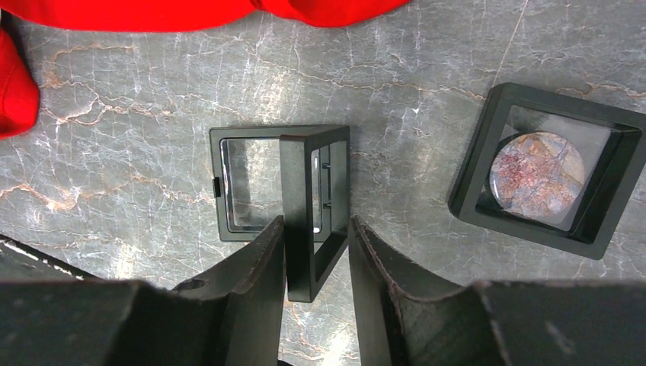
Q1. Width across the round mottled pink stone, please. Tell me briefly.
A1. It's about 0.044 m across.

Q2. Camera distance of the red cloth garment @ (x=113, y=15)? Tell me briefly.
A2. 0.199 m, roughly.

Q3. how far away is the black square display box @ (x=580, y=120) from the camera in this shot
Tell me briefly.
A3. Close to 0.159 m.

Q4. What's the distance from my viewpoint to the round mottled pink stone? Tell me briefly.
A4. Roughly 0.162 m from the viewpoint.

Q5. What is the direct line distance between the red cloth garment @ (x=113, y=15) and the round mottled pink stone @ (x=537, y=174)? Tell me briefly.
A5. Just about 0.256 m.

